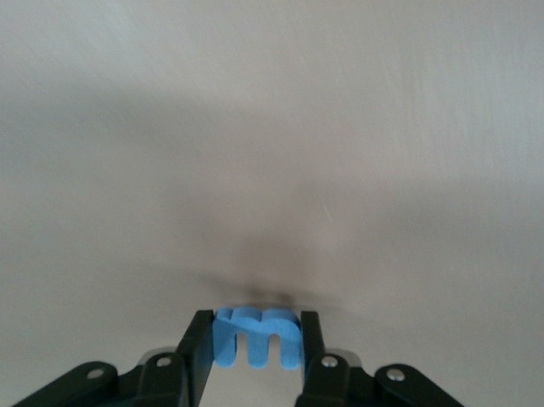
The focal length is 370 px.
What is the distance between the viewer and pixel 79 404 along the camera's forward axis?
0.098 meters

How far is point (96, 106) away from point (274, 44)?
0.078 metres

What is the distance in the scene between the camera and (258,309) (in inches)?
6.61

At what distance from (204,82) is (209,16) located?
24 mm

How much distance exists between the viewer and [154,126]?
0.510 feet

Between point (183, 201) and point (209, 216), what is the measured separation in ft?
0.042

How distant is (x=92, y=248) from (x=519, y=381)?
20.2 centimetres

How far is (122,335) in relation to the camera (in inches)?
7.00

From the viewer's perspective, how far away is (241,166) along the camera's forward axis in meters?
0.156

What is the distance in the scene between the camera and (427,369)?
0.166 metres

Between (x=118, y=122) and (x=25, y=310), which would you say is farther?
(x=25, y=310)

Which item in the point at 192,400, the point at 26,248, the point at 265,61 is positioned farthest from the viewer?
the point at 26,248

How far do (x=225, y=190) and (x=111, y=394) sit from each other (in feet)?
0.275

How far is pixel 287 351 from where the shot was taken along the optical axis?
6.07 inches

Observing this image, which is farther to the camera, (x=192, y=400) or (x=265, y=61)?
(x=265, y=61)

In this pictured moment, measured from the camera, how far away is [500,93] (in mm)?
140

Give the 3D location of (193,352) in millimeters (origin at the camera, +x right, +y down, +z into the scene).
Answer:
(-27, 51, 127)

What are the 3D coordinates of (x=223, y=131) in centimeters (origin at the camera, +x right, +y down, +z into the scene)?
(-2.0, -2.9, 15.3)

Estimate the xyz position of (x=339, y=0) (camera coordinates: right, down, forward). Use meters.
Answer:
(0.025, -0.076, 0.139)

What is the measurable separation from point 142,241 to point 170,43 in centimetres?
8.4

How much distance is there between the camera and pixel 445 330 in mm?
162

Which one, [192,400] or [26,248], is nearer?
[192,400]

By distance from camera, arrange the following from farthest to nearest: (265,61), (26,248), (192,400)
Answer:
1. (26,248)
2. (265,61)
3. (192,400)
